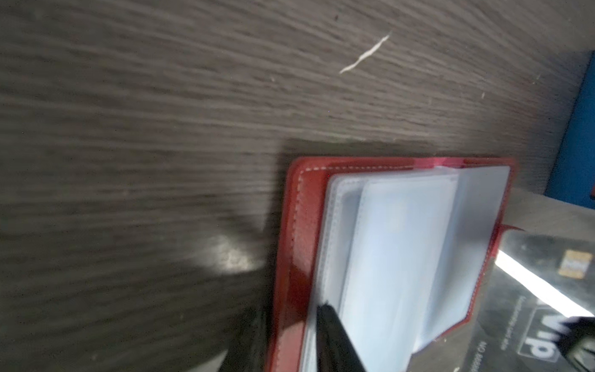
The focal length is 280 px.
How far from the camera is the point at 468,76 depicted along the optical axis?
0.125 meters

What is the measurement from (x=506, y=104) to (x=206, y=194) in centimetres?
16.1

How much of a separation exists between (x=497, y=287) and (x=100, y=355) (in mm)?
152

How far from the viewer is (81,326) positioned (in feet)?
0.215

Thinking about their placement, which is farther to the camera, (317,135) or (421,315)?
(421,315)

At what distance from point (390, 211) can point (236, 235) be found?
0.053 metres

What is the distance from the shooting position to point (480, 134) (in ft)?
0.477

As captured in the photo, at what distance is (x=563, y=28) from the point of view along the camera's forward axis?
0.553ft

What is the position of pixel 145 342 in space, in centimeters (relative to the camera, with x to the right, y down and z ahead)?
(-4.1, 3.9, 7.6)

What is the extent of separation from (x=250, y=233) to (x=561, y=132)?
0.817ft

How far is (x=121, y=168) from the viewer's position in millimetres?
60

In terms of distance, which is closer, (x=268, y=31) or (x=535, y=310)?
(x=268, y=31)

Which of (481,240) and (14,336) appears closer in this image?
(14,336)

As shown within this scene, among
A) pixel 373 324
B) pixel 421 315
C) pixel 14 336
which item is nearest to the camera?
pixel 14 336

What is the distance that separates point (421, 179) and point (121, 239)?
0.314ft

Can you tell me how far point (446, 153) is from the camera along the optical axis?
133 mm

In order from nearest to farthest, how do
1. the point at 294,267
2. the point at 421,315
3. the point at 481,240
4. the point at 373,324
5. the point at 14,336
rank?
the point at 14,336 → the point at 294,267 → the point at 373,324 → the point at 421,315 → the point at 481,240

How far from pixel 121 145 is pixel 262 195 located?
1.53 inches

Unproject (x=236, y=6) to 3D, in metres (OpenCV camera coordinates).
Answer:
(-0.015, -0.040, 0.064)

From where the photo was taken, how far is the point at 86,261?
0.062 m

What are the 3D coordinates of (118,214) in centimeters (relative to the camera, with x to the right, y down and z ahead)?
(-4.1, 0.6, 6.3)

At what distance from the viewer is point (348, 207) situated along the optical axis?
89 millimetres

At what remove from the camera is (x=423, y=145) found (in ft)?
0.398
